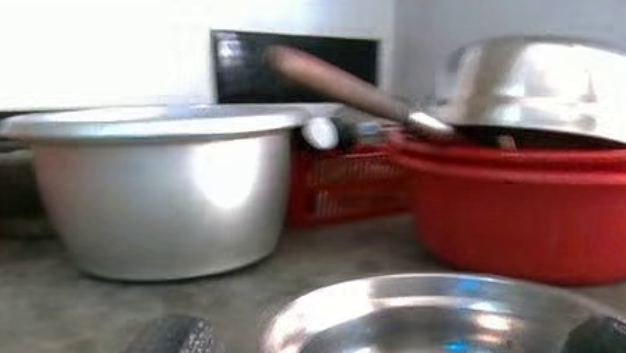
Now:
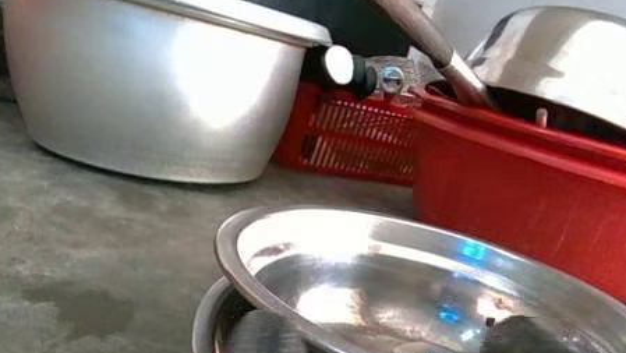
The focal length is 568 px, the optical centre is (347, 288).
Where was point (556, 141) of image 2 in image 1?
[526, 160]
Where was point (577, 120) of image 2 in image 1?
[540, 136]
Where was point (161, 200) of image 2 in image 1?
[200, 295]
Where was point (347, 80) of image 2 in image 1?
[329, 145]
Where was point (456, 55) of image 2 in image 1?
[418, 111]
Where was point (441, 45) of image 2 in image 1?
[404, 109]
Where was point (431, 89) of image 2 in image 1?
[406, 137]
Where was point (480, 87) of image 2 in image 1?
[446, 129]
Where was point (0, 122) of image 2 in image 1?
[50, 260]
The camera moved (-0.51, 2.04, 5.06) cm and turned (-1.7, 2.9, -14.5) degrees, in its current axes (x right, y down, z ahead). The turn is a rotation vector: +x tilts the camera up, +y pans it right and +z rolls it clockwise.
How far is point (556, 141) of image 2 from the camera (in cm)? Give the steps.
In image 1: (526, 160)
Lens distortion: small
Corrected for the turn = (526, 160) rotated by (1.7, -2.9, 14.5) degrees = (524, 190)
Shift in y = 190 - 141 = 49 px
Pixels from centre = 190 - 288 = -98 px
Depth = (focal length × move down - pixels from centre × move ahead) / shift = (568 × 2.04 - (-98) × 5.06) / 49 = (1158.72 - (-495.88)) / 49 = 1654.6 / 49 = 33.8 cm
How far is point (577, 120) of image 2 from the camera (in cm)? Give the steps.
In image 1: (540, 136)
Lens distortion: small
Corrected for the turn = (540, 136) rotated by (1.7, -2.9, 14.5) degrees = (543, 170)
Shift in y = 170 - 120 = 50 px
Pixels from centre = 170 - 288 = -118 px
Depth = (focal length × move down - pixels from centre × move ahead) / shift = (568 × 2.04 - (-118) × 5.06) / 50 = (1158.72 - (-597.08)) / 50 = 1755.8 / 50 = 35.1 cm
